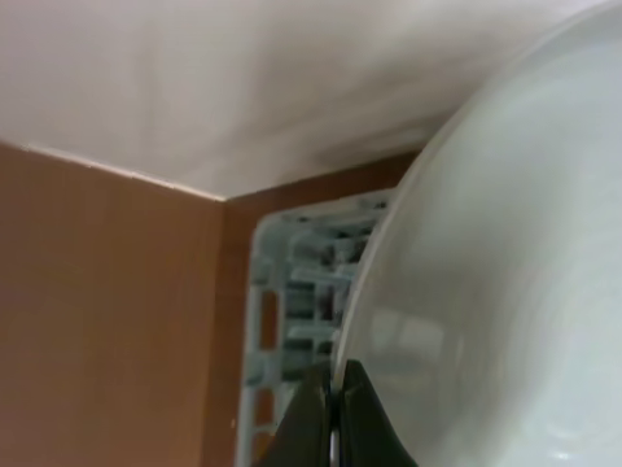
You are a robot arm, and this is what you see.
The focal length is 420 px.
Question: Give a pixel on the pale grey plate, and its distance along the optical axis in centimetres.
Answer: (573, 286), 13.0 cm

